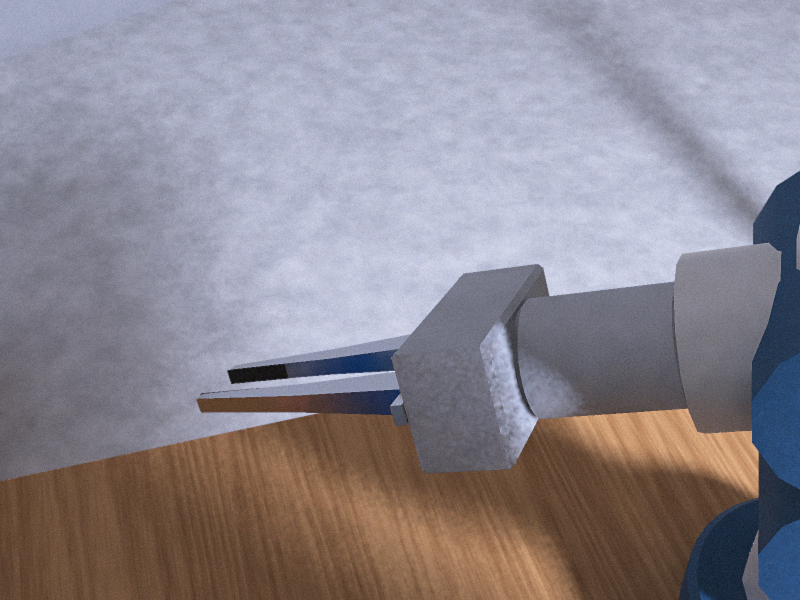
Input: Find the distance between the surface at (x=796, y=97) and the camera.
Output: Approximately 255 centimetres
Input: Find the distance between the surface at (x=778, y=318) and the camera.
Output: Approximately 40 centimetres
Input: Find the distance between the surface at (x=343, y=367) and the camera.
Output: Approximately 53 centimetres
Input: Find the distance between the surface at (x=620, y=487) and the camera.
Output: Approximately 63 centimetres
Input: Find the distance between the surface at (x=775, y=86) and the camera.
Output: Approximately 259 centimetres
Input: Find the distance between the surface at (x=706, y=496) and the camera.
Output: Approximately 63 centimetres
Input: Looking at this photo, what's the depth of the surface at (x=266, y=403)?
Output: Approximately 51 centimetres
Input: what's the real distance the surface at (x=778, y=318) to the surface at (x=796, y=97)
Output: Approximately 234 centimetres
